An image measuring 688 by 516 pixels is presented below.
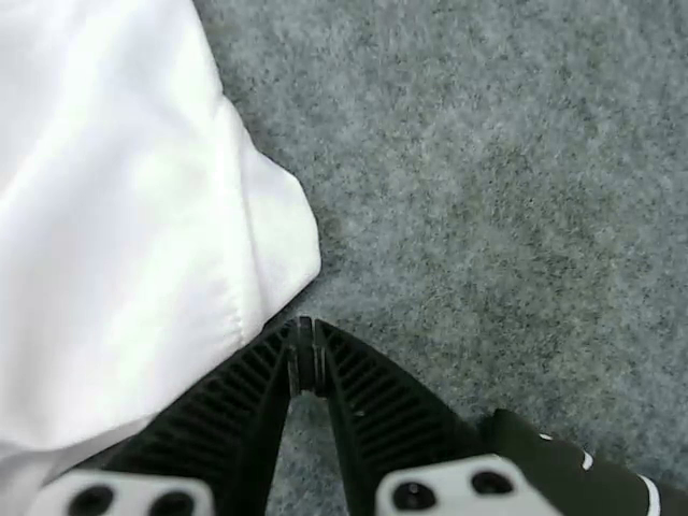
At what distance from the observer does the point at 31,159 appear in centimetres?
12.6

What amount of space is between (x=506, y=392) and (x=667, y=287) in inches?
2.97

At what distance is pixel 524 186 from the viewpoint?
177 millimetres

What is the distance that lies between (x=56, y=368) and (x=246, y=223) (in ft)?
0.20

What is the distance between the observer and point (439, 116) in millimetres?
172

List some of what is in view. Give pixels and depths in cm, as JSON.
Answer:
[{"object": "white shirt", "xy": [118, 214], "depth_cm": 12.9}]

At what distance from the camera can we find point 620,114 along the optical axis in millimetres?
183

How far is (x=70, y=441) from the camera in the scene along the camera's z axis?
0.398 ft

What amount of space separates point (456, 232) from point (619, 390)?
0.09m

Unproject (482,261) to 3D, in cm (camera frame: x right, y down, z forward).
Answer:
(5.3, 0.3, 17.4)

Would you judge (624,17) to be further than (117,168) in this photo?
Yes

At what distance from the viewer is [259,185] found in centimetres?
14.6

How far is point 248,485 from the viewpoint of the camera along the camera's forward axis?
86mm

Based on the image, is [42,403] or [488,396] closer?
[42,403]

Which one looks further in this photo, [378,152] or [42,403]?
[378,152]

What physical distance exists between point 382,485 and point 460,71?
144 mm

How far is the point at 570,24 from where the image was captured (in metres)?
0.18

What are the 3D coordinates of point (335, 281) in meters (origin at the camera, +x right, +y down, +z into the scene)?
(0.001, 0.009, 0.166)
